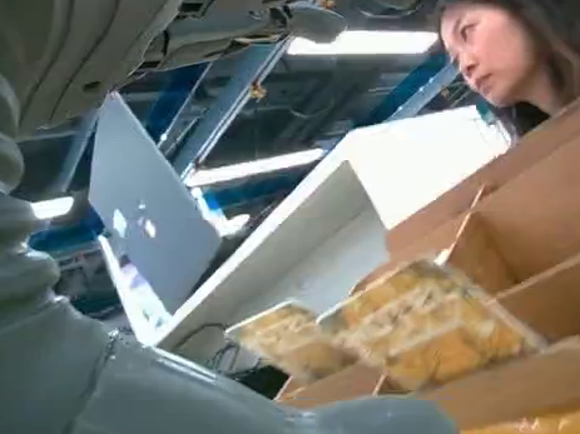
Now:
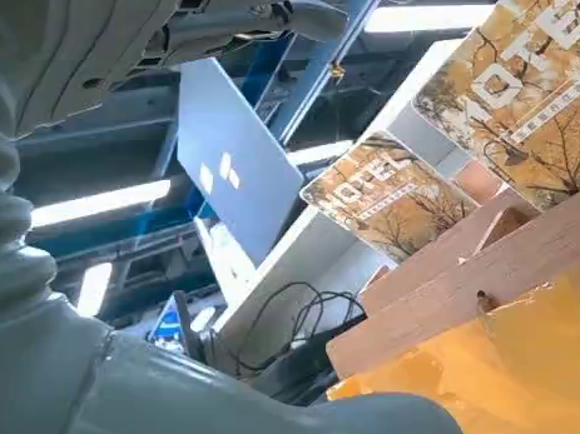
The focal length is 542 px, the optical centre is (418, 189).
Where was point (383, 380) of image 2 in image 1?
out of view
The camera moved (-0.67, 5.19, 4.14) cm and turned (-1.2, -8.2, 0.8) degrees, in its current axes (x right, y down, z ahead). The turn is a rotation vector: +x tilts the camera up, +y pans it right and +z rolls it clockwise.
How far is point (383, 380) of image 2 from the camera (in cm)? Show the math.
Match in image 1: out of view, so can't triangulate
Depth ≈ 17.7 cm
